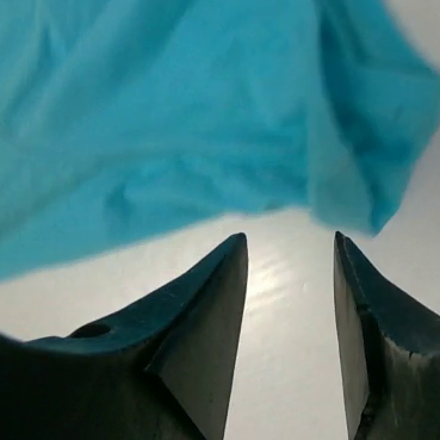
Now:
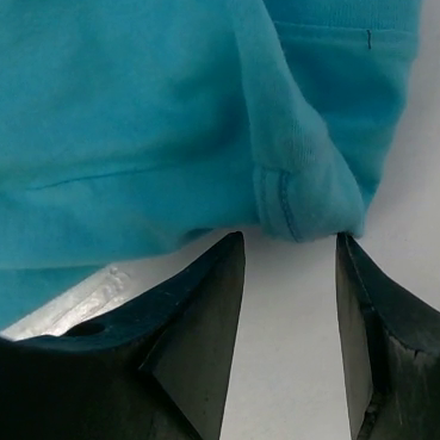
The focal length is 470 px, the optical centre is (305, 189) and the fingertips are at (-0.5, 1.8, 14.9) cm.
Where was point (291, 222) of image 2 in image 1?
[330, 216]
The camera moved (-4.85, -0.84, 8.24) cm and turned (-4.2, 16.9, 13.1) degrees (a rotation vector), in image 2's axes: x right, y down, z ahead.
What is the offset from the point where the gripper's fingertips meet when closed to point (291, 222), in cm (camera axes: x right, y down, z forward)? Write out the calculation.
In image 1: (330, 216)
Lens distortion: small
Without the rotation = (330, 216) rotated by (4.2, -16.9, -13.1) degrees = (192, 191)
Shift in x = 192 − 291 = -99 px
Pixels from centre = 192 − 305 = -113 px
Depth = (focal length × move right − pixels from centre × move ahead) ÷ shift = (470 × (-4.85) − (-113) × 8.24) ÷ (-99) = (-2279.5 − (-931.12)) ÷ (-99) = -1348.38 ÷ (-99) = 13.6 cm
Right of the camera = (x − centre x) × depth ÷ focal length = (291 − 305) × 13.6 ÷ 470 = -0.4 cm
Down from the camera = (y − centre y) × depth ÷ focal length = (222 − 189) × 13.6 ÷ 470 = 1.0 cm
From the fingertips = (right, down, depth) − fingertips = (-0.4, 1.0, 13.6) − (-0.5, 1.8, 14.9) = (0.1, -0.8, -1.3) cm
Would the fingertips close on that exact spot? maybe
